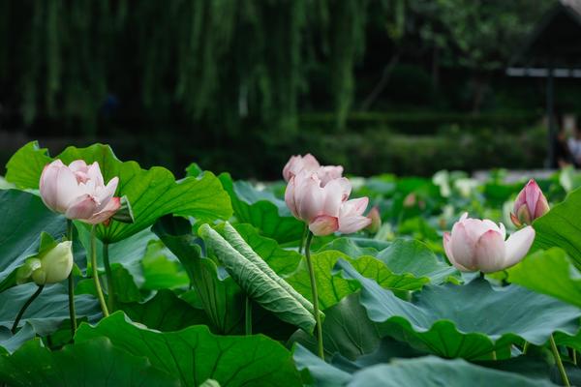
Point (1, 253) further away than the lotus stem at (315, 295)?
Yes
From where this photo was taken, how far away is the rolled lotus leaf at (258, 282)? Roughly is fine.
About 2.7m.
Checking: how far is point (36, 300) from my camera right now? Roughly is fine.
Looks like 3.0m.
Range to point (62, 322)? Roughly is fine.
2.9m or so.
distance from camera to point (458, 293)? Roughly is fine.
Estimated at 2.7m.
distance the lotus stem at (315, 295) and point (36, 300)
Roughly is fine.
It's about 0.7m.
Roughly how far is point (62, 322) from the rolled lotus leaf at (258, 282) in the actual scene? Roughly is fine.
approx 0.5m
